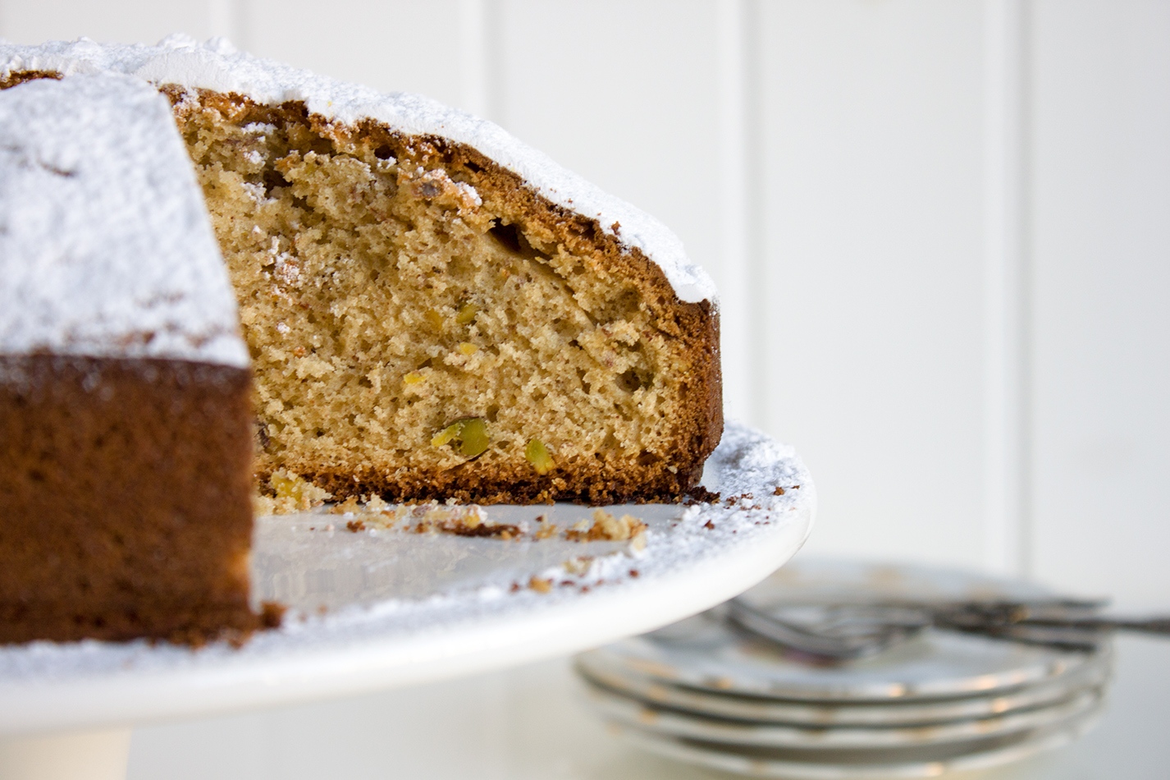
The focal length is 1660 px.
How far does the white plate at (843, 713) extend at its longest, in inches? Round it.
I'd put the white plate at (843, 713) at 7 in.
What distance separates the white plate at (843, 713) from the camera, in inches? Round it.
Roughly 23 in.
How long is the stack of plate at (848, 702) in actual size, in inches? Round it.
7 in.
